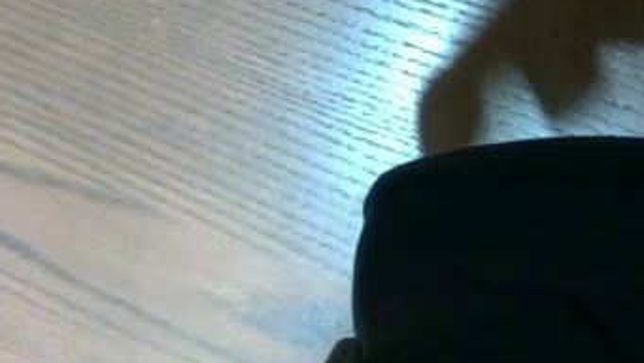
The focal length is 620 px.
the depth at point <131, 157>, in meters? 0.239 m, roughly.
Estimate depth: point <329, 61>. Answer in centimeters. Maybe 18.5 cm.
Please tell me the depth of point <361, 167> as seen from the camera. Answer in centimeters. Around 20.3 cm.
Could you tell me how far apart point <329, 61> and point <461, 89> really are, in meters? Looks like 0.041 m.
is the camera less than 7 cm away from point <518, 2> No
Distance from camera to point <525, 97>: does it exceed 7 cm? Yes
